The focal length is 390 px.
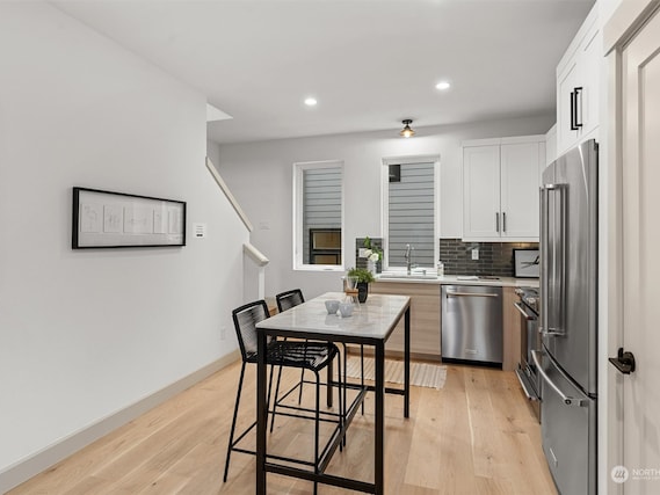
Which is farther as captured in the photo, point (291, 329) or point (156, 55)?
point (156, 55)

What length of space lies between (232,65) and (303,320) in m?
2.09

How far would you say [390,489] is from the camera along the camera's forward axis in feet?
6.71

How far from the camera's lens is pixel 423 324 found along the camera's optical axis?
4.21 meters

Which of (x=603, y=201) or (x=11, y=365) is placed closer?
(x=603, y=201)

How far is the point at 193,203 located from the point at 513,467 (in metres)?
3.03

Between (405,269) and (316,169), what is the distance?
178 centimetres

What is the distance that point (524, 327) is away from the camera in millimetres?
3358

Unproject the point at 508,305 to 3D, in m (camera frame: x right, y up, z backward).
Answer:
(1.77, -0.57, -3.92)

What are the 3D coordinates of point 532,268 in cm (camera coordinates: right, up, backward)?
(224, -23, -437)

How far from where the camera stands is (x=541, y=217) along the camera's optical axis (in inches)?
91.8

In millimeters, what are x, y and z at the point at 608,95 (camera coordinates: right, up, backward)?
(1047, 572, -1493)

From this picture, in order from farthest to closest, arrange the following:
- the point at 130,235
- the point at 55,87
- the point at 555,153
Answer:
the point at 555,153, the point at 130,235, the point at 55,87

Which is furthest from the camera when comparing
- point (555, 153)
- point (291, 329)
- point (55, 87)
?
point (555, 153)

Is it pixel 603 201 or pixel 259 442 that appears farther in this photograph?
pixel 259 442

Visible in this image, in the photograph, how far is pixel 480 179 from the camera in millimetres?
4283

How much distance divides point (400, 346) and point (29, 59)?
3.88 m

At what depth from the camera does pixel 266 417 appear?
1.96 metres

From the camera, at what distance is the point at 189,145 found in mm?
3397

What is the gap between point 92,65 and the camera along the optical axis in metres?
2.48

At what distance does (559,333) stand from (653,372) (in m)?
0.76

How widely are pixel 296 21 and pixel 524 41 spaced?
5.03 feet

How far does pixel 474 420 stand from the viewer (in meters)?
2.87
